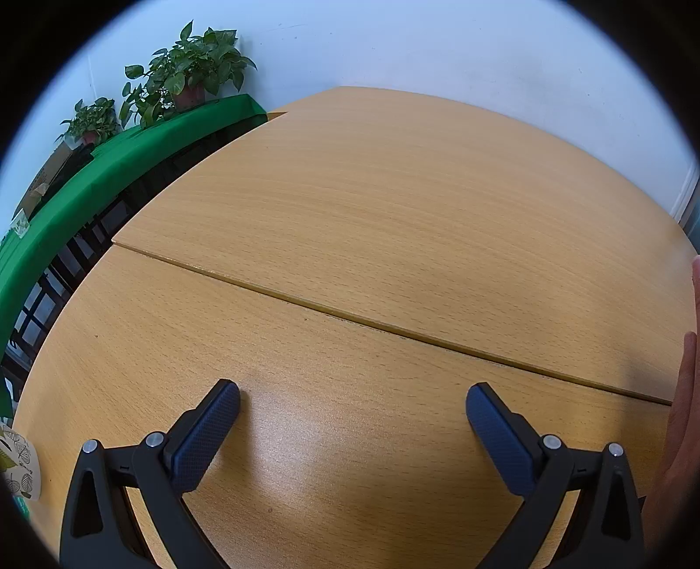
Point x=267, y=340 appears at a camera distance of 12.9 centimetres.
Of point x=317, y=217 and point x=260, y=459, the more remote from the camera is point x=317, y=217.
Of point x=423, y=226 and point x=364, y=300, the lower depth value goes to point x=364, y=300.
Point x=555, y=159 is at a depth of 33.1 centimetres.
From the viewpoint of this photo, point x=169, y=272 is 15.7 centimetres away.
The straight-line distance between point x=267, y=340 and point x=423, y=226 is 12.6 centimetres.
